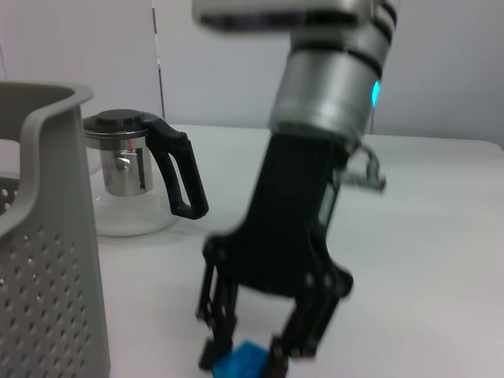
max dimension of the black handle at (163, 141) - 108 mm
